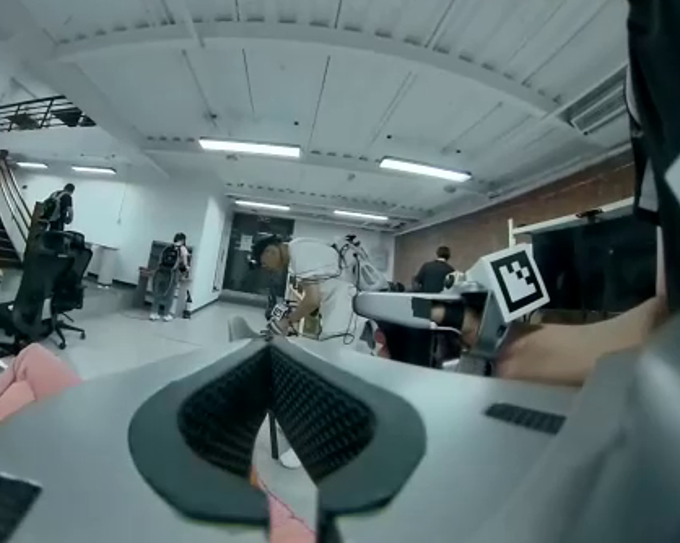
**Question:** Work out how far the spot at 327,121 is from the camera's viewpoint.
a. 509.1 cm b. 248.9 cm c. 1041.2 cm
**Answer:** b

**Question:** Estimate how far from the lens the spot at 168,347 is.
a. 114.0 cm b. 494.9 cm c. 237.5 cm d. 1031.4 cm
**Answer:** c

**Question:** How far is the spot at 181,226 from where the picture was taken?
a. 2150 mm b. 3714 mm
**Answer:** b

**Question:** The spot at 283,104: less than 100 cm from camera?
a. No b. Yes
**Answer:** a

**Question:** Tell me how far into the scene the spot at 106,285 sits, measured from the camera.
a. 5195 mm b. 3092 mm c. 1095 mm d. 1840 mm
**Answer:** b

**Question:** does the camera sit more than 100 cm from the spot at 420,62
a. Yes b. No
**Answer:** a

